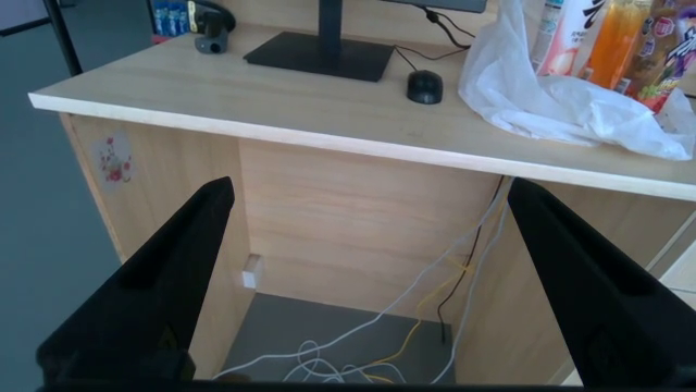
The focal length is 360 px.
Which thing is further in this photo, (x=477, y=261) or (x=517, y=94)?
(x=477, y=261)

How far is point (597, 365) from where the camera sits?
86 mm

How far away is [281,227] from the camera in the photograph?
115.7 cm

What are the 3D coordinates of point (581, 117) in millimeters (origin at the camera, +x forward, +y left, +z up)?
(394, -253, 98)

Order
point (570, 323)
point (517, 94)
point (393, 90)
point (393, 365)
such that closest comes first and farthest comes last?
point (570, 323), point (517, 94), point (393, 90), point (393, 365)

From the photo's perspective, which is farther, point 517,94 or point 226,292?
point 226,292

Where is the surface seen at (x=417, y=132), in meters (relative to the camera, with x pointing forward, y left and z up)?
(0.434, -0.081, 0.089)

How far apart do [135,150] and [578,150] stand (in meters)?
0.645

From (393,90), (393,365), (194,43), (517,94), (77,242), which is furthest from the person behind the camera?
(77,242)

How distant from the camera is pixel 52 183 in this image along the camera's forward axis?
1.739 m

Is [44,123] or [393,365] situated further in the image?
[44,123]

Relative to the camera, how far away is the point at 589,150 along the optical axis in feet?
1.409

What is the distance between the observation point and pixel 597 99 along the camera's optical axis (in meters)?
0.382

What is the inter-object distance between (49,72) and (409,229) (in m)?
2.837

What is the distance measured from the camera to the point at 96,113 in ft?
1.407

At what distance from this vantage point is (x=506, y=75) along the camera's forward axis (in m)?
0.481

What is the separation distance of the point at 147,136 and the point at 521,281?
2.705 feet

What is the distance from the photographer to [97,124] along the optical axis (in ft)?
1.653

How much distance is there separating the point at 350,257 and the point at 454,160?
84.6 centimetres

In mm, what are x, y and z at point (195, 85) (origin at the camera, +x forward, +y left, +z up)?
(489, 213, 166)

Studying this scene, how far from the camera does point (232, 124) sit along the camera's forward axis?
412 mm

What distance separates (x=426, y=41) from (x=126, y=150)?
2.067 ft

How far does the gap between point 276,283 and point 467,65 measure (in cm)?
103.5
